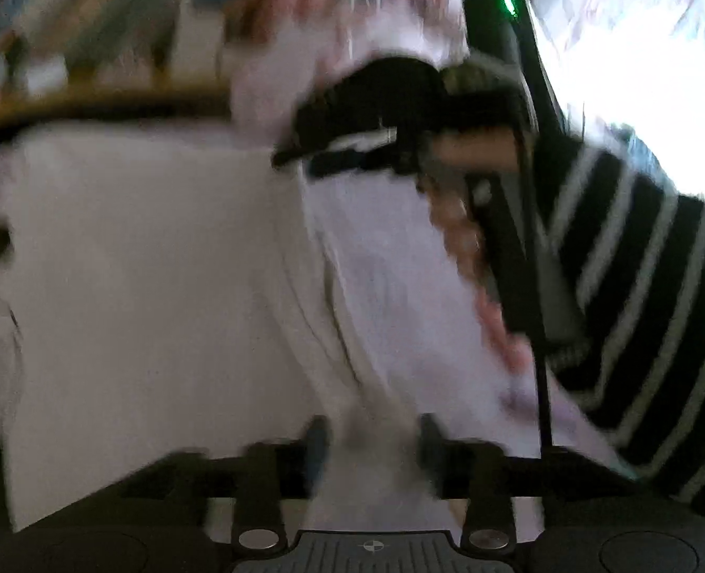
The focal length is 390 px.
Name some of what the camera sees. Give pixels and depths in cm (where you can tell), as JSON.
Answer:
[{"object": "black-and-white striped sleeve", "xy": [678, 324]}, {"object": "bright window", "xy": [663, 45]}, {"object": "white T-shirt", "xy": [153, 293], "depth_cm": 22.4}]

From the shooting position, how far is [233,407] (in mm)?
191

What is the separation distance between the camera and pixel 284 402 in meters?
0.204

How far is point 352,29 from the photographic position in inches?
13.03

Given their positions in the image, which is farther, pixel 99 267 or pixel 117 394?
pixel 99 267

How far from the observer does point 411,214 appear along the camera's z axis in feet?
1.209

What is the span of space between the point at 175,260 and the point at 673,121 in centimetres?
157.2

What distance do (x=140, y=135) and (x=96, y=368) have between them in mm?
257

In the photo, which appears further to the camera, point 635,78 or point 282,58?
point 635,78

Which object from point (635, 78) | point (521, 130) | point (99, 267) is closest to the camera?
point (521, 130)

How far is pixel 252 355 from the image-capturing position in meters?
0.218

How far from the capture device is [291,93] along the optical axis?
350 mm

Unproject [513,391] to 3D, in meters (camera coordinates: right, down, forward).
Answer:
(0.118, 0.075, 0.262)

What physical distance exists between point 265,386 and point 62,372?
119 millimetres

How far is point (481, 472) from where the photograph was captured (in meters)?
0.077

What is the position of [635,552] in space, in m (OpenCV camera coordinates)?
(0.046, 0.042, 0.040)

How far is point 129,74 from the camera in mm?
335

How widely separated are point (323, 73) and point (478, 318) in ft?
0.876
